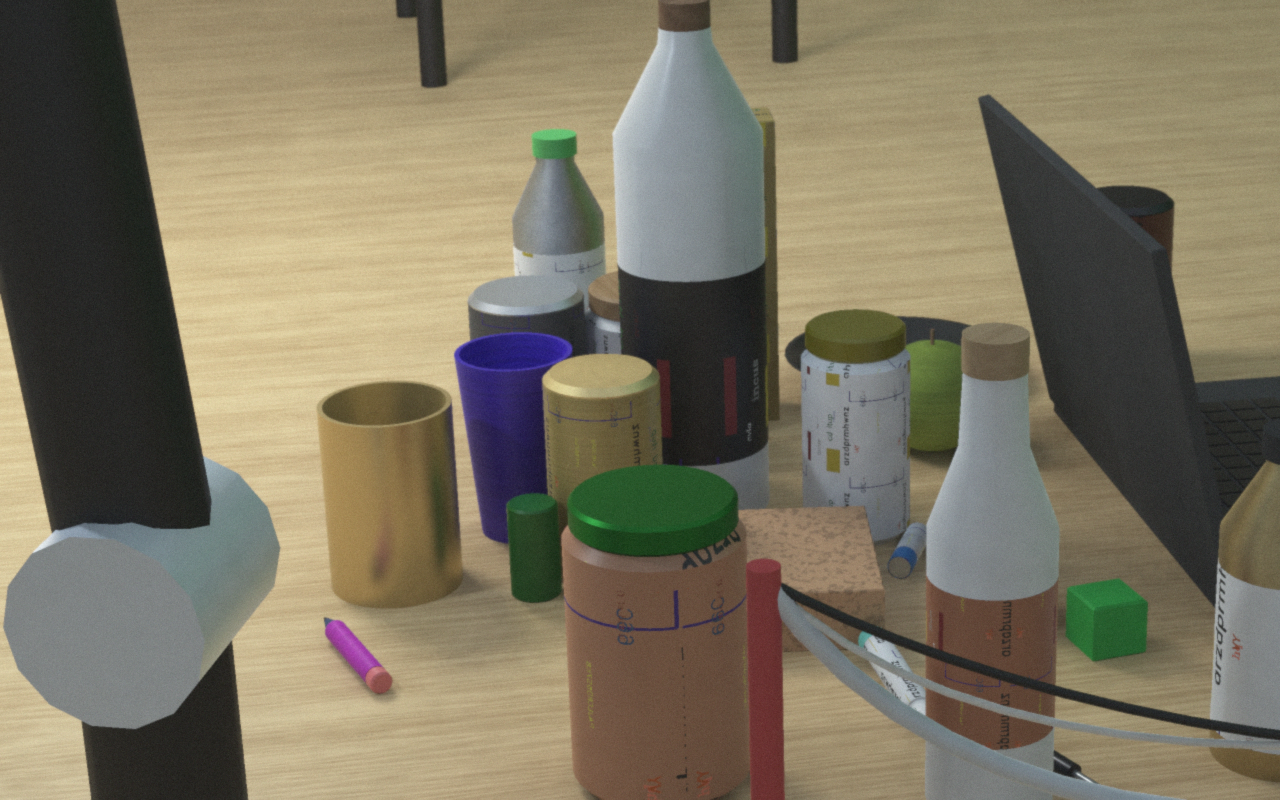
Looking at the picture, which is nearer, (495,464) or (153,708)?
(153,708)

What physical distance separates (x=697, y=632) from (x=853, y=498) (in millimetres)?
319

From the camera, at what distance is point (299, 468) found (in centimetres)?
160.3

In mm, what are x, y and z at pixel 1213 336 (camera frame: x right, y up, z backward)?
(413, 46, -1784)

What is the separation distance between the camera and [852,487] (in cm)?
143.4

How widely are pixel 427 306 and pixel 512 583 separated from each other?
55.0 centimetres

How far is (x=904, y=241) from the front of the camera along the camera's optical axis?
79.99 inches

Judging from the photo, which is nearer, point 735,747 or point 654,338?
point 735,747

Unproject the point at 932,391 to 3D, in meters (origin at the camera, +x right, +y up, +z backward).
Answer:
(0.183, 0.005, -1.553)

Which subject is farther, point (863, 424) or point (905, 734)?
point (863, 424)

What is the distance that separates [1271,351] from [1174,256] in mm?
233

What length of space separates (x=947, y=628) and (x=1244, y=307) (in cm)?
80.1

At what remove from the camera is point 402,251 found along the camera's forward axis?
2.054 metres

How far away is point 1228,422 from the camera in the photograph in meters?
1.587

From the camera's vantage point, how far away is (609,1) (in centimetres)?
302.2

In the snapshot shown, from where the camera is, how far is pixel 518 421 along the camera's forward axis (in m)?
1.440

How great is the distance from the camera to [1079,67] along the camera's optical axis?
260.1cm
